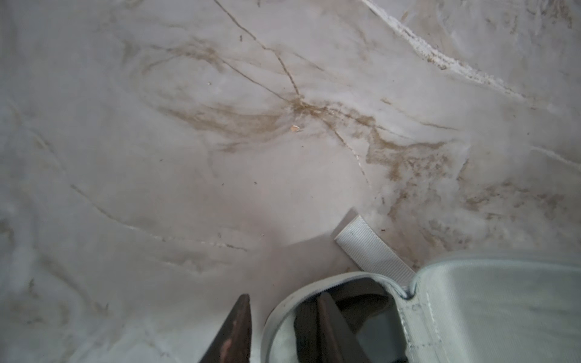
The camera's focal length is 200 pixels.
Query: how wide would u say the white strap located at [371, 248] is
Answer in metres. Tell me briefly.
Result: In reality, the white strap located at [371, 248] is 0.023 m wide.
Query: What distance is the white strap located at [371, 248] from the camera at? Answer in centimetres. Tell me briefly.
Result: The camera is separated from the white strap located at [371, 248] by 13.0 cm.
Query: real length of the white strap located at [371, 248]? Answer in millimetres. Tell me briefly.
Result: At its longest, the white strap located at [371, 248] measures roughly 57 mm.
